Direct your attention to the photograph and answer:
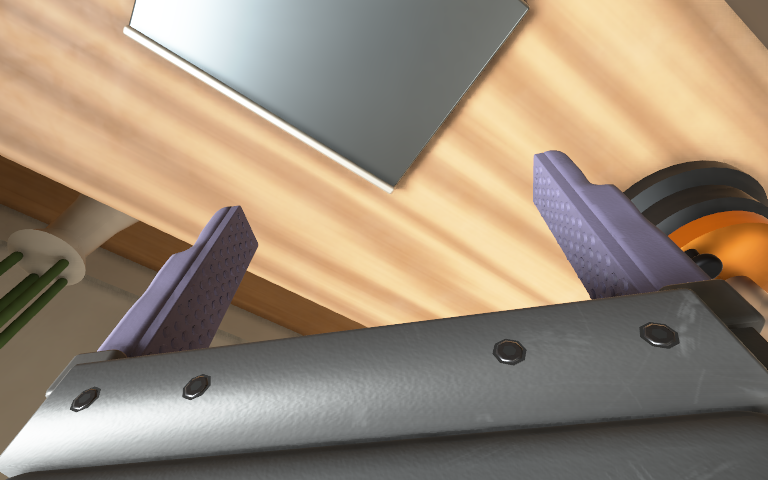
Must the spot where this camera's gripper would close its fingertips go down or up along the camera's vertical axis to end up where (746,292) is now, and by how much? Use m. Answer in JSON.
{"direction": "down", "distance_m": 0.055}

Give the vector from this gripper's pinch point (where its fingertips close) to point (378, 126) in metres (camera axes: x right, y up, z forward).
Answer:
(-0.005, 0.081, 0.178)

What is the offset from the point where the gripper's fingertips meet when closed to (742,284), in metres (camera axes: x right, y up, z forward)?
(0.281, -0.049, 0.156)

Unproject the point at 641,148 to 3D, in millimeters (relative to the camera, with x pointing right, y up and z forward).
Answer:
(228, 81, 348)

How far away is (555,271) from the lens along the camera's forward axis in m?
0.429

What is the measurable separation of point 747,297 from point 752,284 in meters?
0.015

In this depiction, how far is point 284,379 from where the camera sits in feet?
0.204

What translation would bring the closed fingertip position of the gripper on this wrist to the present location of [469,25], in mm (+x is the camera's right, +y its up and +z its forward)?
(62, 142, 134)

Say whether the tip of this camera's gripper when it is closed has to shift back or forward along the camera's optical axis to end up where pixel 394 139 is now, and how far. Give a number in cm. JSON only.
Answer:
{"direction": "forward", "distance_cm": 18.4}

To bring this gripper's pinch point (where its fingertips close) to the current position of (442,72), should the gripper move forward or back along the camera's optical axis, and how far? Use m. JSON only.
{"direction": "forward", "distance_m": 0.152}

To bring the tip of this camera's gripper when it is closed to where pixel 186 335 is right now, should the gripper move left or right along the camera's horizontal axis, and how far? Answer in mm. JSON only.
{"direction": "left", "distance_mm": 55}

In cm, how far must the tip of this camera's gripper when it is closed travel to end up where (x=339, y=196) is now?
23.4

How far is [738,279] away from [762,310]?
32 millimetres

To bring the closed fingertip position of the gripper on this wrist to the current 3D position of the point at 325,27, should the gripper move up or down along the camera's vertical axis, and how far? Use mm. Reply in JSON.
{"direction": "up", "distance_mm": 142}

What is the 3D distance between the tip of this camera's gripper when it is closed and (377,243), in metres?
0.261

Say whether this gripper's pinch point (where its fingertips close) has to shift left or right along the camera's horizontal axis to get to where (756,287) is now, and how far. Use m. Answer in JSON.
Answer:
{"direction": "right", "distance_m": 0.288}

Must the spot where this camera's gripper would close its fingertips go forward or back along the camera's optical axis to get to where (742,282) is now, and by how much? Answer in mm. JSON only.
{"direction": "forward", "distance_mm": 158}

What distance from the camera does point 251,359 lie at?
6.7 centimetres

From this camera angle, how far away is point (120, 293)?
1.345 m
